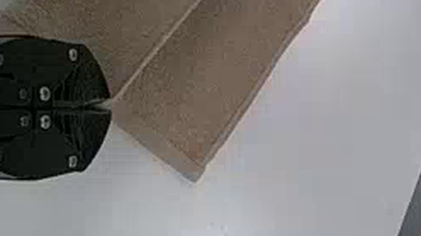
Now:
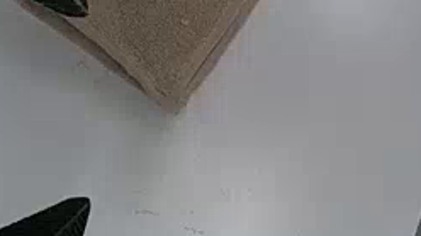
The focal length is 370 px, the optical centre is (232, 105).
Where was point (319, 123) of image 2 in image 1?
[303, 199]
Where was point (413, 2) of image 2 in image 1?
[384, 95]
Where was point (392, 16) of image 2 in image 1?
[367, 107]
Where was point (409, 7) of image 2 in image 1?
[381, 99]
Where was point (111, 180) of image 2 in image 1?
out of view
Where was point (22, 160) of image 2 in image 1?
out of view
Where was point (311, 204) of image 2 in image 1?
out of view
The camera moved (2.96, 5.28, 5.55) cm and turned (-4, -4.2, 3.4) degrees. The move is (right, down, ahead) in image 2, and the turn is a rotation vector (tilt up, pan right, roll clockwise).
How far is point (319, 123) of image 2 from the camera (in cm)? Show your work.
In image 1: (303, 199)
Lens distortion: small
Corrected for the turn = (303, 199) rotated by (4, 4.2, -3.4) degrees = (335, 168)
Shift in y = 168 − 123 = 45 px
Pixels from centre = 168 − 105 = 63 px
Depth = (focal length × move down − pixels from centre × move ahead) ÷ shift = (370 × 5.28 − 63 × 5.55) ÷ 45 = (1953.6 − 349.65) ÷ 45 = 1603.95 ÷ 45 = 35.6 cm
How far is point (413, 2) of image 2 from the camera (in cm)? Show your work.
In image 1: (384, 95)
Lens distortion: small
Corrected for the turn = (384, 95) rotated by (4, 4.2, -3.4) degrees = (416, 58)
Shift in y = 58 − 2 = 56 px
Pixels from centre = 58 − 105 = -47 px
Depth = (focal length × move down − pixels from centre × move ahead) ÷ shift = (370 × 5.28 − (-47) × 5.55) ÷ 56 = (1953.6 − (-260.85)) ÷ 56 = 2214.45 ÷ 56 = 39.5 cm
